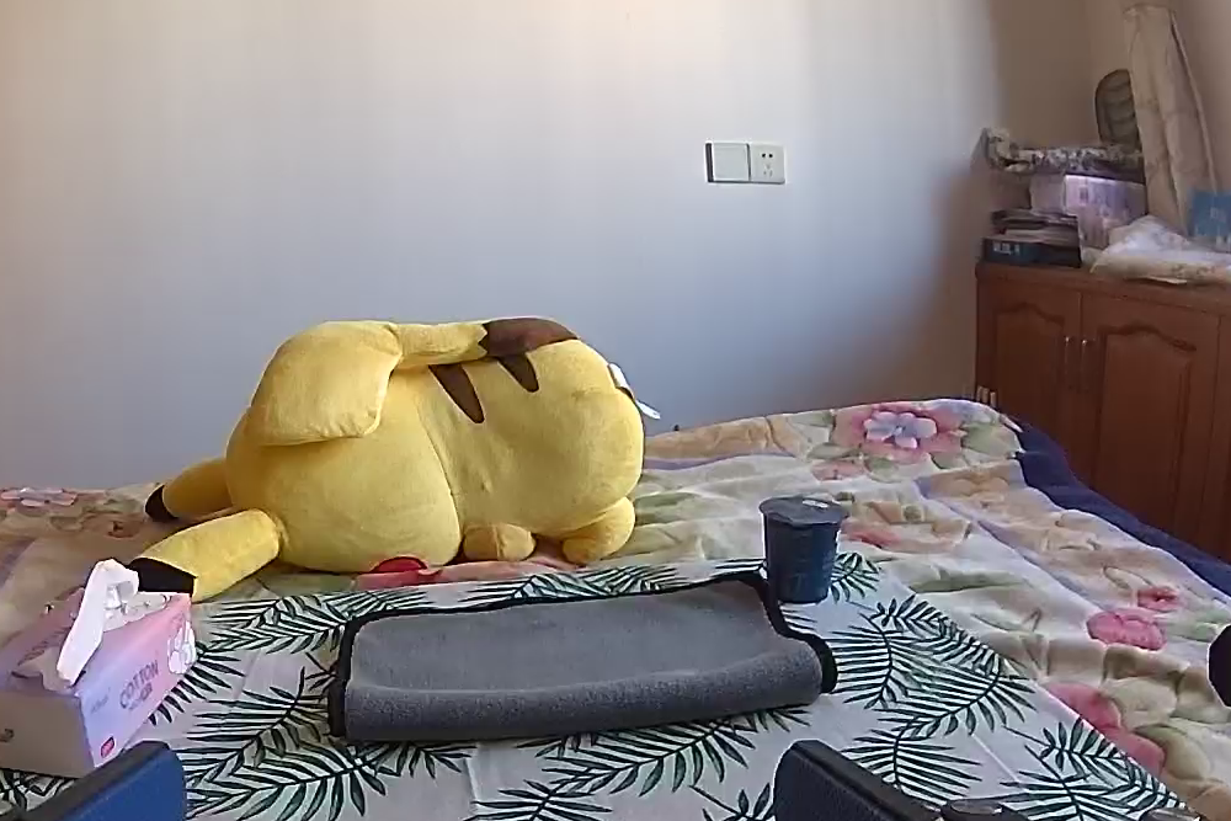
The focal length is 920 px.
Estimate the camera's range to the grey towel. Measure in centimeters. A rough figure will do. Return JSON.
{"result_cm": 55}

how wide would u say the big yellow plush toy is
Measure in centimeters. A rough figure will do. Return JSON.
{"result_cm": 21}

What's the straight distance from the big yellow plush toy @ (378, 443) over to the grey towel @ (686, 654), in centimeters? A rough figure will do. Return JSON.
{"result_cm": 35}

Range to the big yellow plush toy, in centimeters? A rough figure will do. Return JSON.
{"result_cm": 78}

